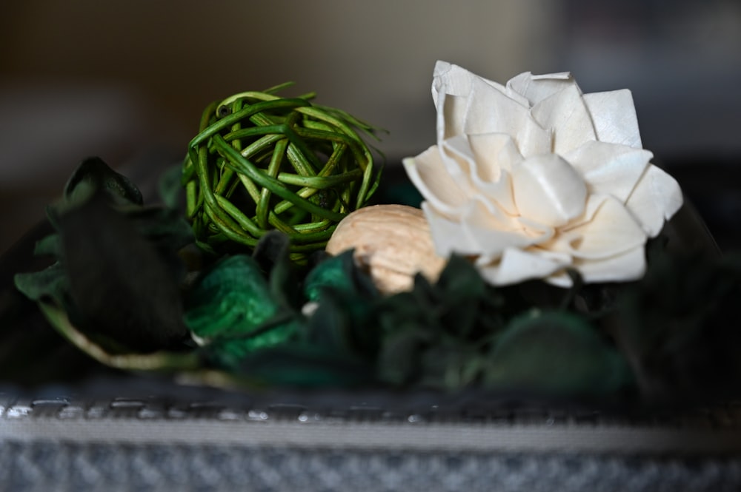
### Tell me the distance from the camera to the dried green leaf at pixel (556, 359). In inches, please.
Around 8.2 in

### I'd like the distance from the camera to the white flower at pixel (541, 179). In inches, please.
Around 9.3 in

### Estimate depth: the white flower petal at pixel (504, 119). In inches, please.
Around 10.0 in

### Range to the cream seed pod at pixel (389, 245) (inches)?
Around 9.6 in

### Under 20 in from the camera, the green twig ball at pixel (275, 172)?
Yes

